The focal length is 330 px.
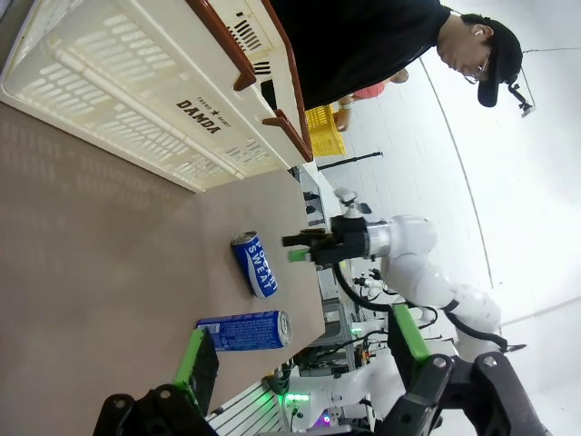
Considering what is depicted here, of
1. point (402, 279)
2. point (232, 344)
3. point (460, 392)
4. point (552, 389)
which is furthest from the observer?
point (552, 389)

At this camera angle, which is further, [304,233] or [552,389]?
[552,389]

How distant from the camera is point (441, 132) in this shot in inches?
141.48

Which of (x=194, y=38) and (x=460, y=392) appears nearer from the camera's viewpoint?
(x=460, y=392)

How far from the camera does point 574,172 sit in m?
2.837

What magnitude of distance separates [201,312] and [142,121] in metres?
0.293

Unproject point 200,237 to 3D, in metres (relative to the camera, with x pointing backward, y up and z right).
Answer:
(-0.521, -0.023, -0.149)

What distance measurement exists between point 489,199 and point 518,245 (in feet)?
2.096

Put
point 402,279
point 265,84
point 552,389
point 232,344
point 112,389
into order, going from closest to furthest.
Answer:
point 112,389
point 232,344
point 265,84
point 402,279
point 552,389

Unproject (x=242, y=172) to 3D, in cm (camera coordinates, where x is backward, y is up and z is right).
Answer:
(-48.8, 7.7, -7.4)

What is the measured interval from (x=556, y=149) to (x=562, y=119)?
16.74 inches

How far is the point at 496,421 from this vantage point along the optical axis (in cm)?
7.3

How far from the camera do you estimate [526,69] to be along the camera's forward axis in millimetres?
3118

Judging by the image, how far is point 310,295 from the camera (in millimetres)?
1086

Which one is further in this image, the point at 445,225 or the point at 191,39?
the point at 445,225

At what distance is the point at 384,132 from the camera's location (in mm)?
3909

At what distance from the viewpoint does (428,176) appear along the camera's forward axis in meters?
3.653

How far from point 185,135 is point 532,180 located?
4.006m

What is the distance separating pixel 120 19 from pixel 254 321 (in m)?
0.372

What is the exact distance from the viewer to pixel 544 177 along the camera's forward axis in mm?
3022

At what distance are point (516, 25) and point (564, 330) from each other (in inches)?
155.39

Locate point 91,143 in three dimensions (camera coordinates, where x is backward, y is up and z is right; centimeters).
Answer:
(-31.5, 9.0, -22.5)

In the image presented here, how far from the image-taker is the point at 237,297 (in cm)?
60.4
